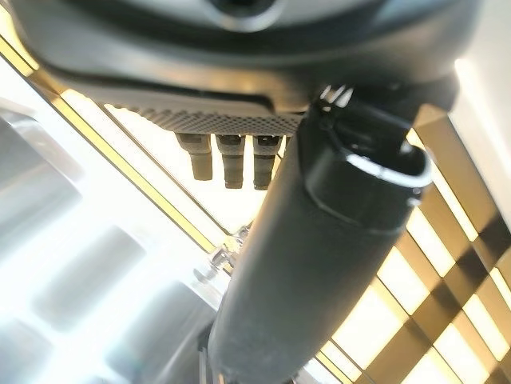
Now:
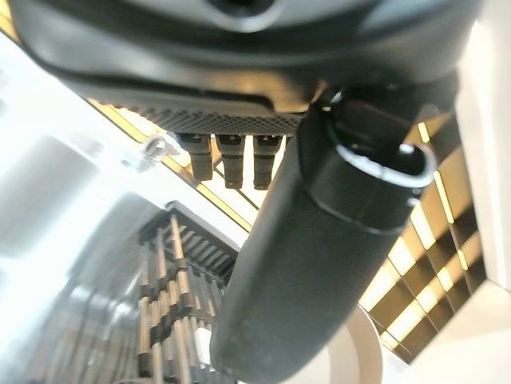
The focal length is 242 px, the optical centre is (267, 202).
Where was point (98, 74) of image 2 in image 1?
on the gripper
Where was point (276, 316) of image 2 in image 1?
on the gripper
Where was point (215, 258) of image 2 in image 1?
hidden
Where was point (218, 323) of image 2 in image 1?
on the gripper
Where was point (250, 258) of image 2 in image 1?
on the gripper
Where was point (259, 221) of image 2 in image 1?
on the gripper
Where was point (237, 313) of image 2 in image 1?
on the gripper
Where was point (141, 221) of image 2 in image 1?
[206, 320]
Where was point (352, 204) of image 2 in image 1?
on the gripper
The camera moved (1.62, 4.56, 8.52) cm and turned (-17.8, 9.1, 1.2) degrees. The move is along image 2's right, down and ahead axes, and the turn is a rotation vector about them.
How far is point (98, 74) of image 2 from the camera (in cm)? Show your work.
Match in image 1: it moves with the camera, so can't triangulate
Depth ≈ 4.8 cm
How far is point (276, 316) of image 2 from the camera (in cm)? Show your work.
Match in image 1: it moves with the camera, so can't triangulate
Depth ≈ 7.1 cm
